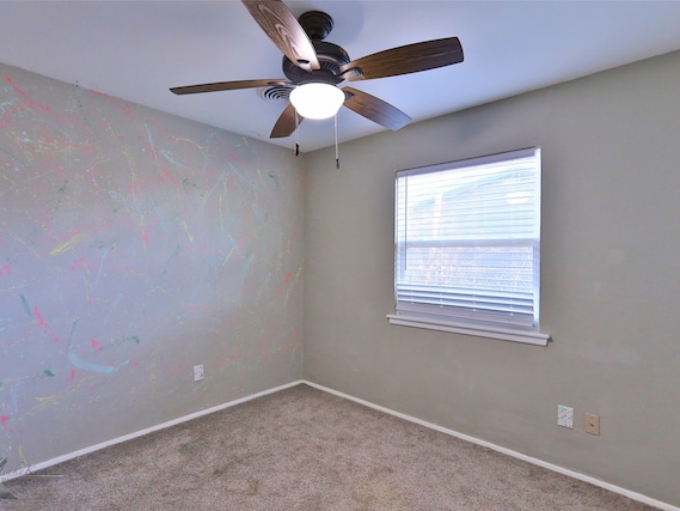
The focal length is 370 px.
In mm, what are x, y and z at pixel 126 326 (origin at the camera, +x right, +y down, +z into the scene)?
(-1448, 478, 2536)

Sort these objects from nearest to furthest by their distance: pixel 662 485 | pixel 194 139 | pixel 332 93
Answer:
1. pixel 332 93
2. pixel 662 485
3. pixel 194 139

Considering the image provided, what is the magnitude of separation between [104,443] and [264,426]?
1.03 meters

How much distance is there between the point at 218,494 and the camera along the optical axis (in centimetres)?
199

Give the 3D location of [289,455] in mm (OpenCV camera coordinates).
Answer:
(-318, 1268, 2375)

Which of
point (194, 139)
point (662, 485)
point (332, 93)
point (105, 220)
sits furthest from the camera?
point (194, 139)

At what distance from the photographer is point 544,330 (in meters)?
2.28

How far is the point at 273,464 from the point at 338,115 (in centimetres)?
237

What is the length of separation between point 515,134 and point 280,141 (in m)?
1.94

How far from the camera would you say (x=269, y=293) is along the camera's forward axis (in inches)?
135

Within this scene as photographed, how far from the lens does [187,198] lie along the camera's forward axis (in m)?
2.84

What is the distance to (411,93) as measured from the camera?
2367mm

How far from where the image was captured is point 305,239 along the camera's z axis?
147 inches

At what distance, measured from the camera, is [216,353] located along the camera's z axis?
305 cm

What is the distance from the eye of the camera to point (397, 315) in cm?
300

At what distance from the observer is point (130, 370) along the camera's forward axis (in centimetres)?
256

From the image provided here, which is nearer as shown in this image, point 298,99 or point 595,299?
point 298,99

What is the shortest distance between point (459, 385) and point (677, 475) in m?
1.16

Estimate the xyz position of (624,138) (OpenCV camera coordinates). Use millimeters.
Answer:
(1537, -632, 2019)

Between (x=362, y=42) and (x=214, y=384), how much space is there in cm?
266

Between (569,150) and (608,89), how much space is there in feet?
1.16

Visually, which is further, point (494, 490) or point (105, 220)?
point (105, 220)
